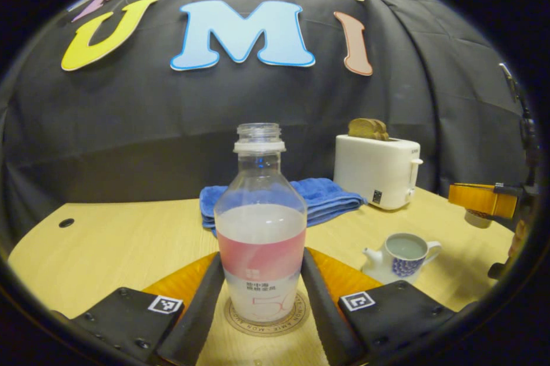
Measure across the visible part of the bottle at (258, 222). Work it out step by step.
True size ~ 5.4 cm
Edge pixels: (215, 222), (306, 222)
Size in the image = 306 - 215 = 91 px
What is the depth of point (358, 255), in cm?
23.5
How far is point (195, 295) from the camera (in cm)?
7.5
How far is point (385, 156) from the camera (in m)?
0.324
